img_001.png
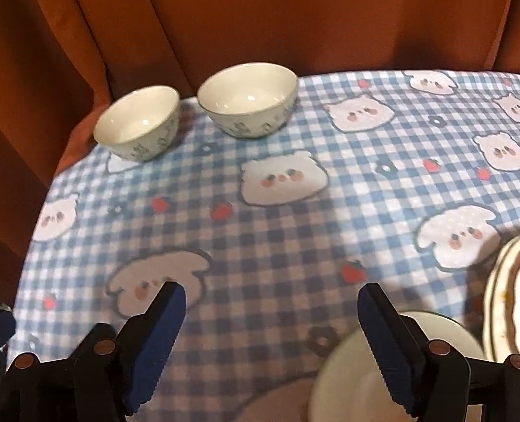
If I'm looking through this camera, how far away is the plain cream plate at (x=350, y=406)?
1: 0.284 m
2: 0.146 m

2

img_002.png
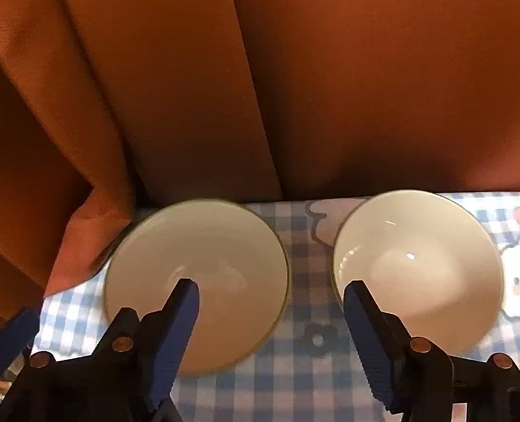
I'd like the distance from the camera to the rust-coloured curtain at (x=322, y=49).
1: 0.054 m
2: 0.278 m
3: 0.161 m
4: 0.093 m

3

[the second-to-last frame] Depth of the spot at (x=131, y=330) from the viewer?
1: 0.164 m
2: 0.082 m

2

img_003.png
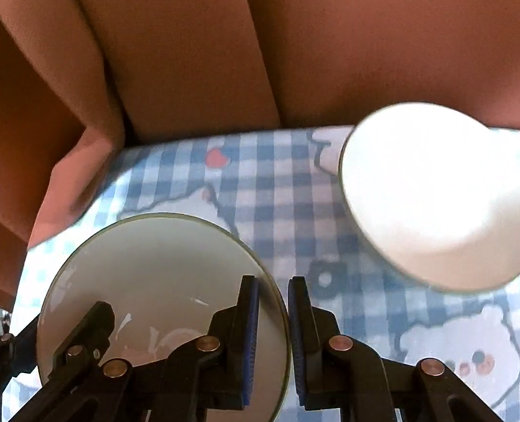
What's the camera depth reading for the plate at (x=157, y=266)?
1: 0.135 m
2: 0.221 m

1

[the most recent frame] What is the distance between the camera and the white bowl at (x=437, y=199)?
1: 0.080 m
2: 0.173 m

2

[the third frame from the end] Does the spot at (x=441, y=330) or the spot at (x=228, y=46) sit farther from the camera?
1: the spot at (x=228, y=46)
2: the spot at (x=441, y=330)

1

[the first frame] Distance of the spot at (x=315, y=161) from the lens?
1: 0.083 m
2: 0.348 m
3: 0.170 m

2

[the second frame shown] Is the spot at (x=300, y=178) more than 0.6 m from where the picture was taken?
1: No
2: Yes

1

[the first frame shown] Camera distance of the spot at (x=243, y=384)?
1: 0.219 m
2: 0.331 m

1

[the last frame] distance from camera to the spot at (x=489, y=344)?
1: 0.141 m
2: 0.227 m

1

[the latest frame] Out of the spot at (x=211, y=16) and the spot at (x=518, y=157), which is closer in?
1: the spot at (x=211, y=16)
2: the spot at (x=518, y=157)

1

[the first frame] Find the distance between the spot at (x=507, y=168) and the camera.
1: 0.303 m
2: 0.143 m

1

